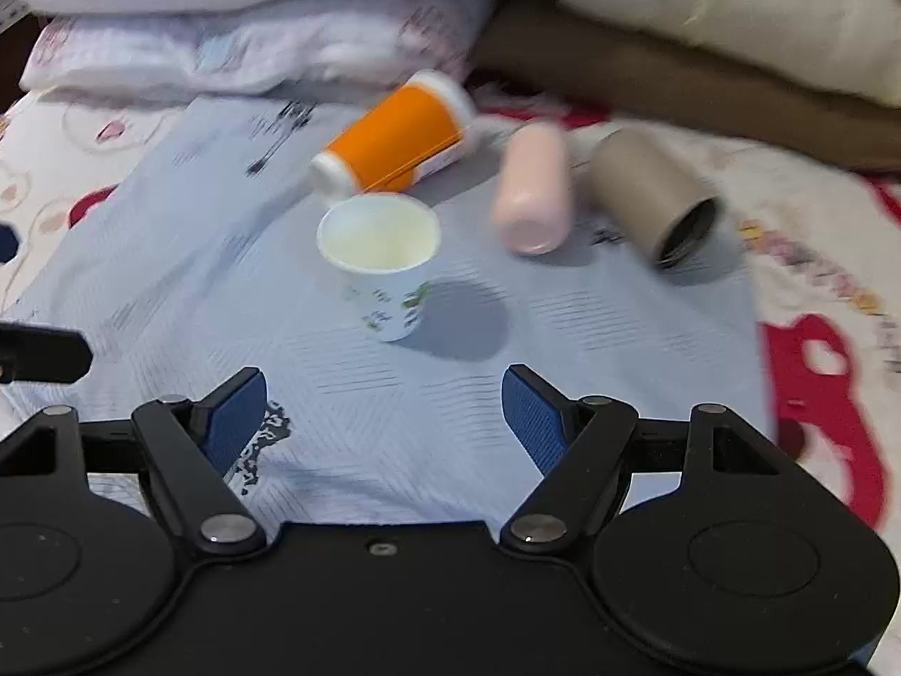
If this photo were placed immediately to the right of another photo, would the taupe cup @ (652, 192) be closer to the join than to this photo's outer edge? no
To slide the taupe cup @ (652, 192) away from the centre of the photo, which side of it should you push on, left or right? left
